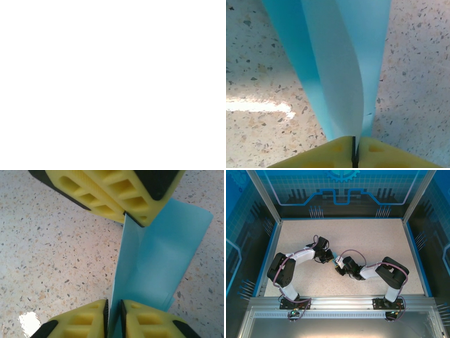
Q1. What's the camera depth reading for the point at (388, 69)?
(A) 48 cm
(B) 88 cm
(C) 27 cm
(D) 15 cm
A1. D

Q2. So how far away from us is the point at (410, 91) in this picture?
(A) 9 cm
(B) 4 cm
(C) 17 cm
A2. C

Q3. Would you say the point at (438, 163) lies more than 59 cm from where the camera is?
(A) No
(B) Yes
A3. A

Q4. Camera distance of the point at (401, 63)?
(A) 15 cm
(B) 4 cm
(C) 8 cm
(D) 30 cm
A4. A

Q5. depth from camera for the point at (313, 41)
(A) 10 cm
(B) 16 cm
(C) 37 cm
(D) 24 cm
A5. A

